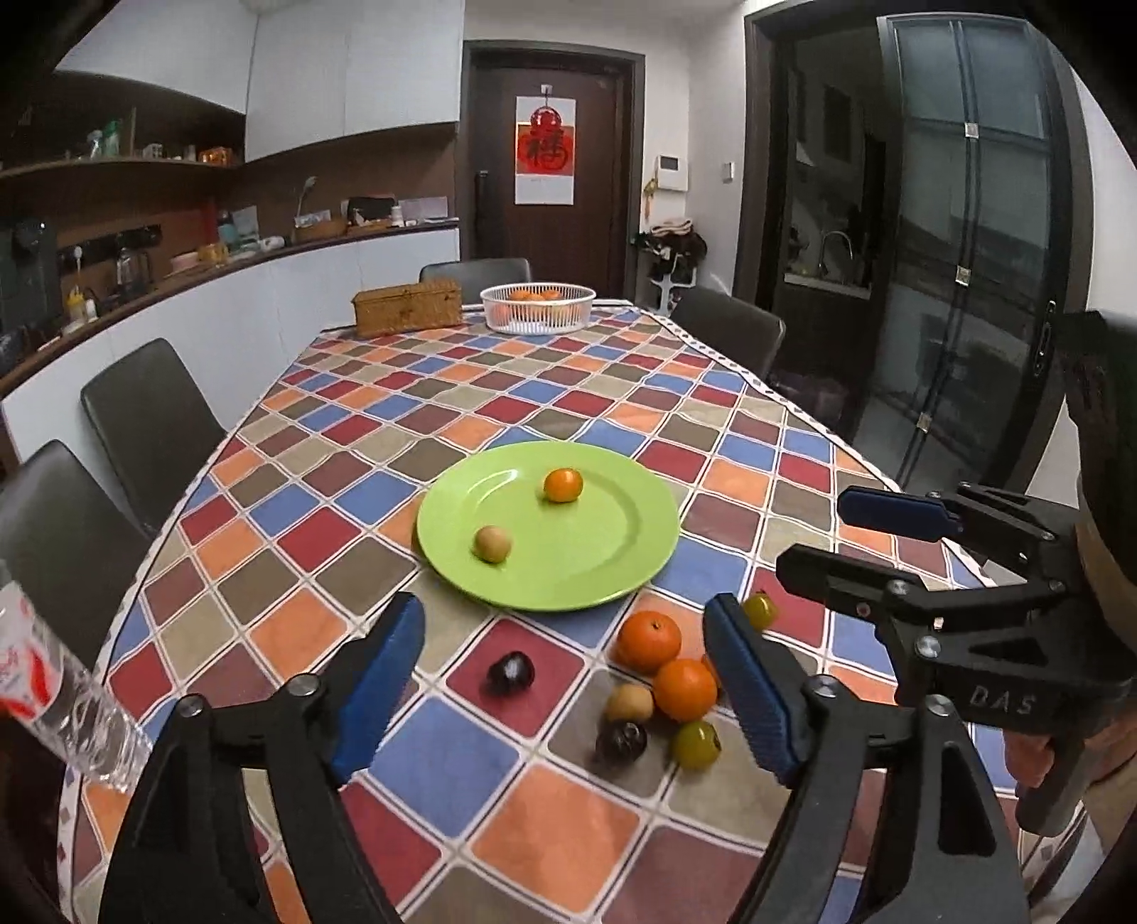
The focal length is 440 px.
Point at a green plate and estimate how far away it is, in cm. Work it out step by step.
Pixel: (582, 553)
Edge pixels: (417, 525), (679, 525)
Size in the image = 679 - 417 = 262 px
Real size: about 21.3 cm
Depth = focal length * real size / size in the image = 440 * 21.3 / 262 = 35.8 cm
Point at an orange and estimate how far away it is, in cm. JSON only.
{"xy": [684, 688], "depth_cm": 21.4}
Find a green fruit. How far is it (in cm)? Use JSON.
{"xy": [696, 745], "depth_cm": 19.2}
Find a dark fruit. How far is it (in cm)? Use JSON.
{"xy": [511, 675], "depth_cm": 23.5}
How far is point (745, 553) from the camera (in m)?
0.351
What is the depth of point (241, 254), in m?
1.423
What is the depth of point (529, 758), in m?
0.209
